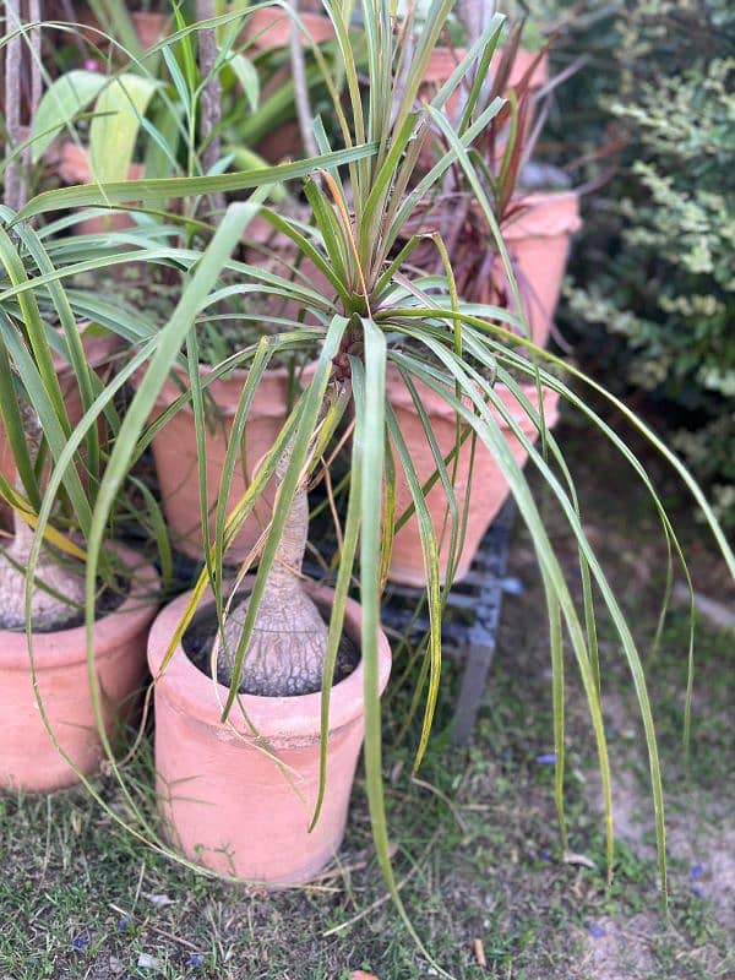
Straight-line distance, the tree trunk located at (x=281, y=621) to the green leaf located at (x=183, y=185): 0.49 m.
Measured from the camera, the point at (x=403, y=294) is 1.39 m away.
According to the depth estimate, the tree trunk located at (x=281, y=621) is 1.50 m from the camera.
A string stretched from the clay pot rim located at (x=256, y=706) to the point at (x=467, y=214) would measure 0.68 m.
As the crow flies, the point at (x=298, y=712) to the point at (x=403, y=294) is 0.44 m.
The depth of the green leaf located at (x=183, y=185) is 1.25 m.
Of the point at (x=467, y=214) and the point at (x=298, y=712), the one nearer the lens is the point at (x=298, y=712).
